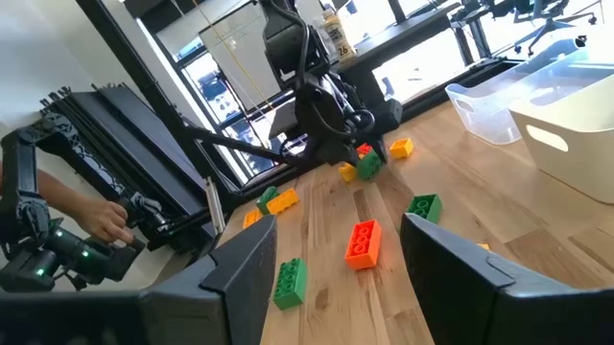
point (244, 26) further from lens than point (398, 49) yes
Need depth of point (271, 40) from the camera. 45.7 cm
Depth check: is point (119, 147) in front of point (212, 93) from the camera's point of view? yes
